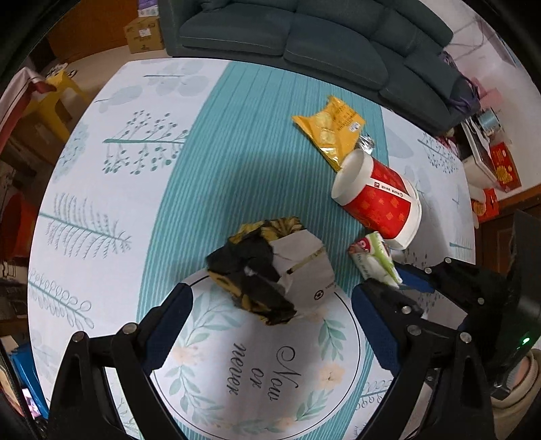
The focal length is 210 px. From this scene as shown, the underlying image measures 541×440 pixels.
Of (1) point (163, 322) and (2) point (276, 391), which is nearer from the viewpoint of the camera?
(1) point (163, 322)

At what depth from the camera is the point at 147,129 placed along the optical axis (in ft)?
0.567

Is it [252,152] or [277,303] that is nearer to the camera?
[277,303]

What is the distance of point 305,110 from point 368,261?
17.5cm

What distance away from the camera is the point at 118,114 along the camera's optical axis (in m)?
0.170

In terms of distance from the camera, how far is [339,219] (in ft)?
0.613

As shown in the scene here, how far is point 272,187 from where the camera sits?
0.596ft

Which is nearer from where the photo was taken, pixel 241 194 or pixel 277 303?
pixel 277 303

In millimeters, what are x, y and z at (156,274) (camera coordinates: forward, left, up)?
(149, 92, -37)

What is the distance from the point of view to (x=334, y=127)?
0.181 meters

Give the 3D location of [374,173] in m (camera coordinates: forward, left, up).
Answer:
(0.142, -0.081, 0.043)

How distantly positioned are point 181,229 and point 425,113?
1.458m

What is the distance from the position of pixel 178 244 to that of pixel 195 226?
0.068 feet

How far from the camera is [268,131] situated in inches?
7.63

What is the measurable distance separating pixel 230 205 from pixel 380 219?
124 mm

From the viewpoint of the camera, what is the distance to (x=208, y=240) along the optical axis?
163mm

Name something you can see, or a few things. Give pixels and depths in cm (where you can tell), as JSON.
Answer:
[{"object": "dark green sofa", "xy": [304, 37]}, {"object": "yellow chip bag", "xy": [333, 129], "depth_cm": 18.1}, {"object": "yellow stool", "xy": [57, 98]}]

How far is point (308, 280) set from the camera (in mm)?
125
